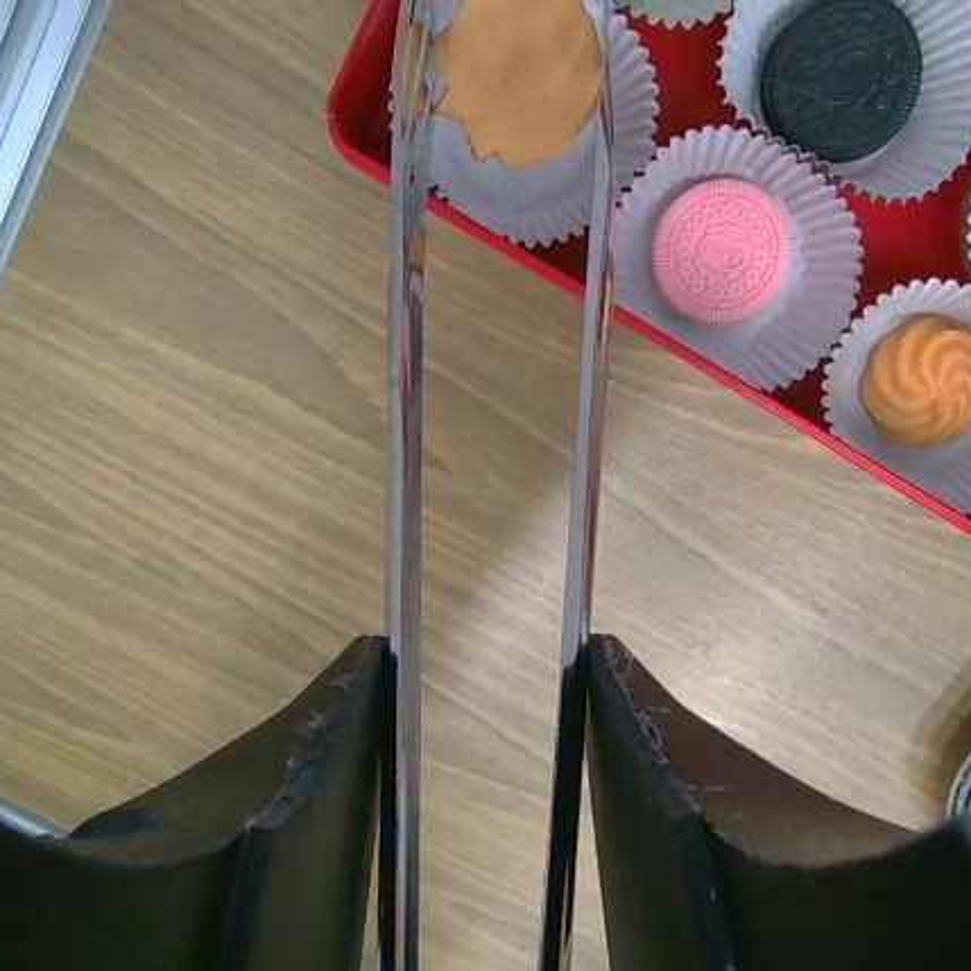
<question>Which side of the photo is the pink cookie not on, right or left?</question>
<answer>left</answer>
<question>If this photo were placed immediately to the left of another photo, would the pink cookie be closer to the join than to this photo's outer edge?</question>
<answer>yes</answer>
